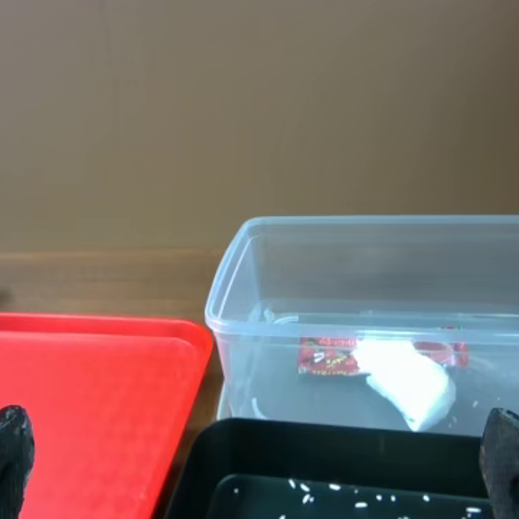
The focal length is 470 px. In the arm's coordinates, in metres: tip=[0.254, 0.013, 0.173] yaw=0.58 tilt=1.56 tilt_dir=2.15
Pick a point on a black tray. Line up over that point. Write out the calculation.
Black tray: at (376, 469)
Where the gripper would land: below the image
Gap right in the image ≈ 0.064 m
Gap up in the image ≈ 0.134 m
Image right, in the arm's axes = (cos(yaw), sin(yaw)) = (cos(0.58), sin(0.58)) = (0.836, 0.548)
Image up, in the arm's axes = (-sin(yaw), cos(yaw)) = (-0.548, 0.836)
Move = gap right · image right + gap up · image up = 0.064 · (0.836, 0.548) + 0.134 · (-0.548, 0.836) = (-0.020, 0.147) m
Goal = tip + move = (0.254, 0.013) + (-0.020, 0.147) = (0.234, 0.160) m
Distance to move = √((-0.020)² + 0.147²) = 0.148 m
Lined up before moving (within 0.02 m)? 0.148 ≥ 0.02, so no
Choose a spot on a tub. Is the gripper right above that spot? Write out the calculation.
Tub: at (434, 231)
Where the gripper would land: below the image
Gap right in the image ≈ 0.150 m
Gap up in the image ≈ 0.313 m
Image right, in the arm's axes = (cos(yaw), sin(yaw)) = (cos(0.58), sin(0.58)) = (0.836, 0.548)
Image up, in the arm's axes = (-sin(yaw), cos(yaw)) = (-0.548, 0.836)
Move = gap right · image right + gap up · image up = 0.150 · (0.836, 0.548) + 0.313 · (-0.548, 0.836) = (-0.046, 0.344) m
Goal = tip + move = (0.254, 0.013) + (-0.046, 0.344) = (0.208, 0.357) m
Distance to move = √((-0.046)² + 0.344²) = 0.347 m
Lined up (within 0.02 m)? 0.347 ≥ 0.02, so no
